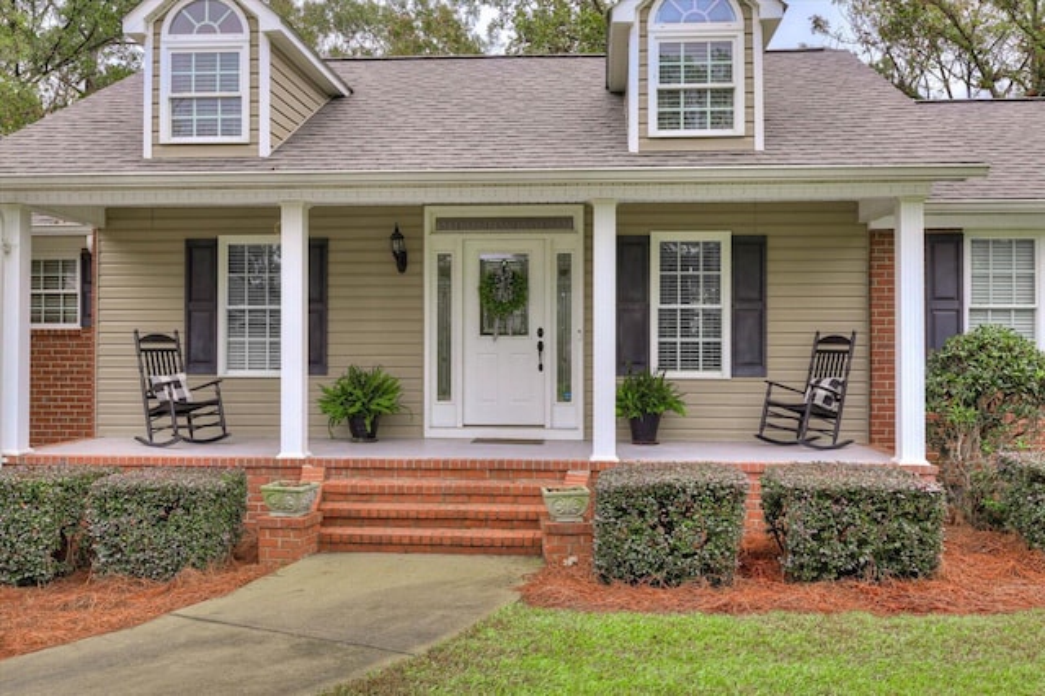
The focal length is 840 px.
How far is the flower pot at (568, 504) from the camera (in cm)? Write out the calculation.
Edges: (543, 502), (590, 502)
True size ≈ 30.4 cm
Size in the image = 590 − 543 = 47 px
Distance = focal length × true size ÷ size in the image = 840 × 30.4 ÷ 47 = 543.3 cm
